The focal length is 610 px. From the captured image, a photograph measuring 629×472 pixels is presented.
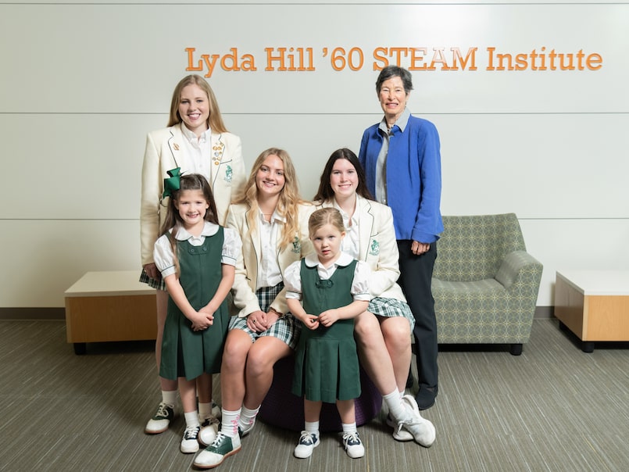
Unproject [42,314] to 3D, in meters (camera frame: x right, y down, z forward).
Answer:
(-2.03, 0.59, 4.55)

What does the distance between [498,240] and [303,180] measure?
4.60ft

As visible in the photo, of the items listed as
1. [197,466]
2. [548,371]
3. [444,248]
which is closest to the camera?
[197,466]

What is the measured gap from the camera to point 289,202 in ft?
9.19

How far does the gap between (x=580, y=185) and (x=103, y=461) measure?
3544 mm

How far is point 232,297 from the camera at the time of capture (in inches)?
115

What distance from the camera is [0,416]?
299cm

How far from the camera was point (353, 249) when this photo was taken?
283 centimetres

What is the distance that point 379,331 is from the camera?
102 inches

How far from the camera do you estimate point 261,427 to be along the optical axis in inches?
113

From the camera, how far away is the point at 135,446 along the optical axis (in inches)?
106

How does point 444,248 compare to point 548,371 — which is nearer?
point 548,371

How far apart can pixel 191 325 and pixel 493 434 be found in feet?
4.73

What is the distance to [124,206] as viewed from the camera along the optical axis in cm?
438

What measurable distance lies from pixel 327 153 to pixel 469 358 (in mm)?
1690

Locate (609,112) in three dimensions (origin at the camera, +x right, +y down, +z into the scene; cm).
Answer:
(206, -87, 424)

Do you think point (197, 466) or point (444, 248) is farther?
point (444, 248)

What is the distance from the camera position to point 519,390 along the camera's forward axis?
323 cm

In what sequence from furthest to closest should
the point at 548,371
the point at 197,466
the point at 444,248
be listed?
the point at 444,248, the point at 548,371, the point at 197,466

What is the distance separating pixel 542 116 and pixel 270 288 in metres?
2.53

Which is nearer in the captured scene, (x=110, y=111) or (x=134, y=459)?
(x=134, y=459)

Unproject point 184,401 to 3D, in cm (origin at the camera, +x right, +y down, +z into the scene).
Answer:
(-58, 74, 270)

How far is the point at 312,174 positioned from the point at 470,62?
4.38ft
